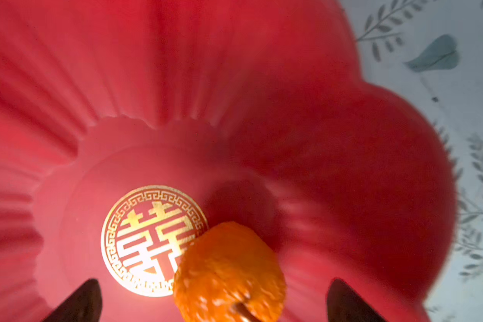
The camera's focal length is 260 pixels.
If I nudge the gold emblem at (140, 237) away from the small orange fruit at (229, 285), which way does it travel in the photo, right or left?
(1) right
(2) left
2
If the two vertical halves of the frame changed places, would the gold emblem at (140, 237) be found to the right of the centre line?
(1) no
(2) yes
2
